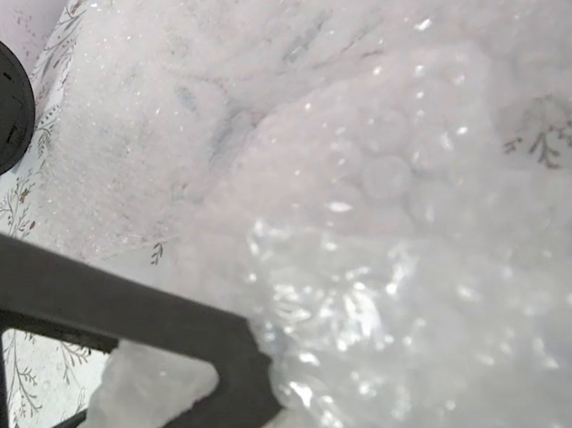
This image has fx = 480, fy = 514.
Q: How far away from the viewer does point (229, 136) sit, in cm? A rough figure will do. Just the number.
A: 26
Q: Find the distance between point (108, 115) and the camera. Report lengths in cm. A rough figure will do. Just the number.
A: 34
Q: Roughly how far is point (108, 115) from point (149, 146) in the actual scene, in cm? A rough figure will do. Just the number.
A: 7
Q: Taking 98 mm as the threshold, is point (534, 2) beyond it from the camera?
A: yes
